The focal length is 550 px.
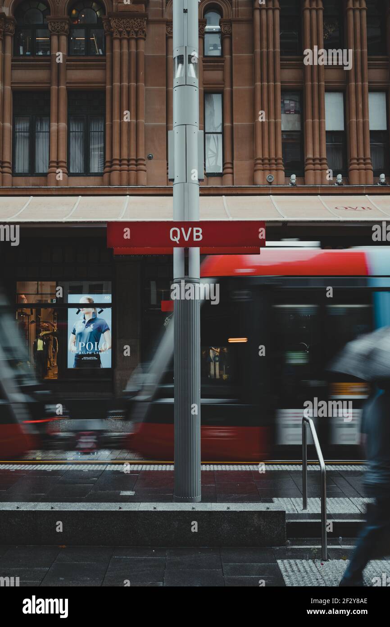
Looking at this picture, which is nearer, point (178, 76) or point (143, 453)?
point (178, 76)

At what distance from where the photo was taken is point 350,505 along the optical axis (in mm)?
5969

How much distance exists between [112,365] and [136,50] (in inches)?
370

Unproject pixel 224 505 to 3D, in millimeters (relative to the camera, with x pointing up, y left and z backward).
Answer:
(-1909, -289, -5449)

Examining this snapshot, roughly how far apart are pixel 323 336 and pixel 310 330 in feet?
0.71

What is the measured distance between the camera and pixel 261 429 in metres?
8.12

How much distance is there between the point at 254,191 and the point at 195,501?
1160cm

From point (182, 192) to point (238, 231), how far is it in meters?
0.88

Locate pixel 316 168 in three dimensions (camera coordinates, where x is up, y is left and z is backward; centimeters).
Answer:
(428, -359, -1617)

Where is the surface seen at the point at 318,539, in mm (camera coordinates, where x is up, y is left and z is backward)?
(-2300, -1254, -5582)

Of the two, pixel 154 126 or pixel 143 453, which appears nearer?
pixel 143 453

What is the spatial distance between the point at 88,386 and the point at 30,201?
18.3ft

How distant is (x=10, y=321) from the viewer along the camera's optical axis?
8.89 meters

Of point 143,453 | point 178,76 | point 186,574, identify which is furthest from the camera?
point 143,453

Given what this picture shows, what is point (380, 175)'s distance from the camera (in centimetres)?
1602

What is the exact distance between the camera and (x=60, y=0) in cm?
1642

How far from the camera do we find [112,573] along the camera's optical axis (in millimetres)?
4762

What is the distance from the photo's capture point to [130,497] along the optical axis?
6121 mm

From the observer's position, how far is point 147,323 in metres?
16.4

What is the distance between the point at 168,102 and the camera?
16.3 meters

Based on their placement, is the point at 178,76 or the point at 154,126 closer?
the point at 178,76

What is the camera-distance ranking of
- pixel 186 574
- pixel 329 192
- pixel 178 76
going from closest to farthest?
pixel 186 574 < pixel 178 76 < pixel 329 192

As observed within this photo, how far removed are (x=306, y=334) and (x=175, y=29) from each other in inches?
180
